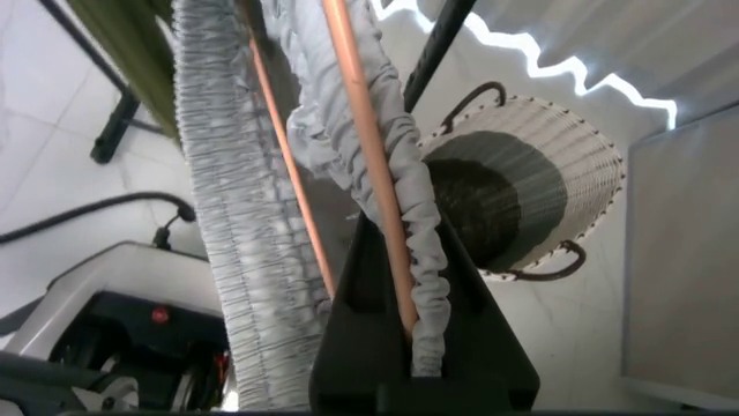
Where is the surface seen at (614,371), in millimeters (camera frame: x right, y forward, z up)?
(755, 1123, -502)

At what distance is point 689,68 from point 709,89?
108 millimetres

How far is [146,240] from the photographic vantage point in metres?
0.993

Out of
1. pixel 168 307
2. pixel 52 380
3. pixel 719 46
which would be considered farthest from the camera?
pixel 719 46

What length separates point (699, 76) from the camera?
4.281ft

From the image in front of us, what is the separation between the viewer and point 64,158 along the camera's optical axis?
1.003 m

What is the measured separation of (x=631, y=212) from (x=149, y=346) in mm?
1453

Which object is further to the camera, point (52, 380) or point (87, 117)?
point (87, 117)

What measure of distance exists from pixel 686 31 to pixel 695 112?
32.0 cm

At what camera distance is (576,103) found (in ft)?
4.498

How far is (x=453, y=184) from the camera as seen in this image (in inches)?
43.86

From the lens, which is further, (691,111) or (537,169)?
(691,111)

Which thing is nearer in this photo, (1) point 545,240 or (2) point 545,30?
(1) point 545,240

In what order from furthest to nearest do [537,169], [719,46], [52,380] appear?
[719,46] → [537,169] → [52,380]

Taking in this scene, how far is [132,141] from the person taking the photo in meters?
1.047

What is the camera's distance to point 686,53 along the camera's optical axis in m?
1.242

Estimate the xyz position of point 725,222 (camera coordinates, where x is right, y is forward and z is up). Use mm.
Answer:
(952, 976, -40)

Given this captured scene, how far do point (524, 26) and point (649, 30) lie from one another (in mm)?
382

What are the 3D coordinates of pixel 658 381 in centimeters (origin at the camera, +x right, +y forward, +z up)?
(81.0, 102.1, -48.6)

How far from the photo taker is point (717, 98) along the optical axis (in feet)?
4.157

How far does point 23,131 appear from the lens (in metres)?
0.998

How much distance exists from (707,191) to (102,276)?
155.1cm

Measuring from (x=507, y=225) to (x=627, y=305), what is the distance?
0.506 meters
